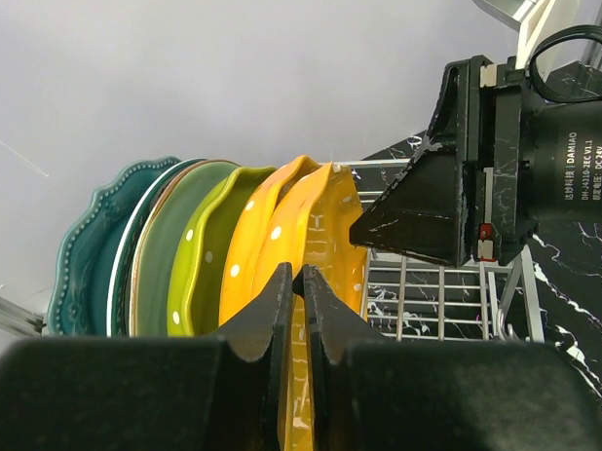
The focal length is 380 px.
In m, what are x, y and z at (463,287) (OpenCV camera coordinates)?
(0.225, 0.086, 0.521)

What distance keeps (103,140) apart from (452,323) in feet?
1.742

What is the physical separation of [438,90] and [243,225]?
0.597m

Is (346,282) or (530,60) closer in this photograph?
(530,60)

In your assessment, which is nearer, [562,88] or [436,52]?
[436,52]

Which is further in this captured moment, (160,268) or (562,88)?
(562,88)

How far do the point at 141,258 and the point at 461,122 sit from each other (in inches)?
6.99

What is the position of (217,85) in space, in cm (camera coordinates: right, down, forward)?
(-11.4, -19.3, 52.3)

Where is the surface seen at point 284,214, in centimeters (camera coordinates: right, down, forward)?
(-0.8, -0.5, 19.0)

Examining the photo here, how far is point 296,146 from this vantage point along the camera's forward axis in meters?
0.649

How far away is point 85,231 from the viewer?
8.98 inches

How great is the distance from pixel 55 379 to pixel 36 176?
1.976 feet

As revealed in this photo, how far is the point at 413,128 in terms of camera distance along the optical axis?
719 mm

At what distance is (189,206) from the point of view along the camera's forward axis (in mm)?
230

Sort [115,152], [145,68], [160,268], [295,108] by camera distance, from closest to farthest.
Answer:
[160,268]
[145,68]
[115,152]
[295,108]

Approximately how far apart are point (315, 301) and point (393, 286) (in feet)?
1.550

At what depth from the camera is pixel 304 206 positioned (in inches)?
7.38

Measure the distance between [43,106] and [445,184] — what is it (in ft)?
1.593

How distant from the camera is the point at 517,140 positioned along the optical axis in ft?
0.545

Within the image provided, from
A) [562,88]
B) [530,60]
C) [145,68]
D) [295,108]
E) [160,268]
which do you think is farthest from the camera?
[562,88]

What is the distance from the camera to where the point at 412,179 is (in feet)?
0.709

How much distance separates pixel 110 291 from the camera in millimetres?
203

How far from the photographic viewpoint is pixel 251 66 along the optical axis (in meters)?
0.521
